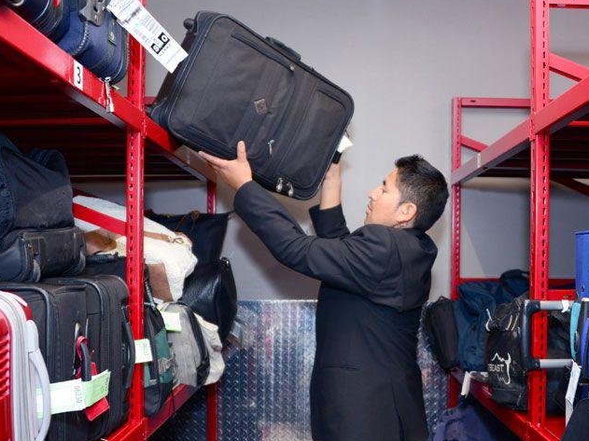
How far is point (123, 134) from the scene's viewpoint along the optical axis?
80.2 inches

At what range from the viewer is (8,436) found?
3.33 ft

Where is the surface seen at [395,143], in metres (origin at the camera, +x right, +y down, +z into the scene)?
(0.59, -0.45, 3.23)

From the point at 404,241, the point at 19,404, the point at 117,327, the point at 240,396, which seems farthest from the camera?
the point at 240,396

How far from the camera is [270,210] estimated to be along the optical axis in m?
1.95

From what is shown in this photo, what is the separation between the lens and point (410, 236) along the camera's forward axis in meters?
2.13

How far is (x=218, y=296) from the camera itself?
234cm

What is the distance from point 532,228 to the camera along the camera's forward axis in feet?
5.88

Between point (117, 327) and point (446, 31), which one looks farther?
point (446, 31)

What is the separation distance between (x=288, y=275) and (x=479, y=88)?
5.13 feet

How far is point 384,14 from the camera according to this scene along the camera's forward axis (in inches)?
129

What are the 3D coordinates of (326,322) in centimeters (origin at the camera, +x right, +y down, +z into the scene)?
(13, 40, 220)

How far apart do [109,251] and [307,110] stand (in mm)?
891

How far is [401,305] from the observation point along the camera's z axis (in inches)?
82.0

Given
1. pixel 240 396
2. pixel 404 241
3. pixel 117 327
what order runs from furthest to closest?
pixel 240 396 > pixel 404 241 > pixel 117 327

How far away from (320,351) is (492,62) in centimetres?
208

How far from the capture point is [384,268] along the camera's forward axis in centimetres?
202

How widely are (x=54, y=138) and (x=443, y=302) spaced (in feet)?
6.26

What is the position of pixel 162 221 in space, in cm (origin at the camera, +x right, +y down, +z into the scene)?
(-67, 1, 291)

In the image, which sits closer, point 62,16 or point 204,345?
point 62,16

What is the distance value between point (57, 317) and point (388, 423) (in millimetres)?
1278

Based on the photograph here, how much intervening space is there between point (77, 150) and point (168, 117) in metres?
0.83

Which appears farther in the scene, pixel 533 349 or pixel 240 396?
pixel 240 396
